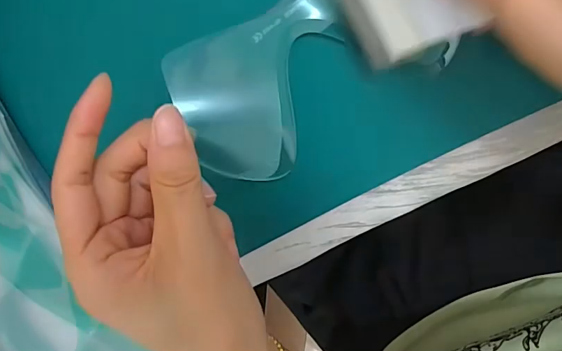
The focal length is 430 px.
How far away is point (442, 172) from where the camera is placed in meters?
0.208

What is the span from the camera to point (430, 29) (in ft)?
0.510

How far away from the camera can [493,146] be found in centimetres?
19.9

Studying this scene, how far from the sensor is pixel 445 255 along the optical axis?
0.301 metres

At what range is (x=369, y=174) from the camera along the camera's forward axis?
8.56 inches

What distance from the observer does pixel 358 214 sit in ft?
0.740

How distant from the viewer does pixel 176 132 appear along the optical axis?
0.158 meters

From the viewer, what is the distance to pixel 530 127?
7.51 inches
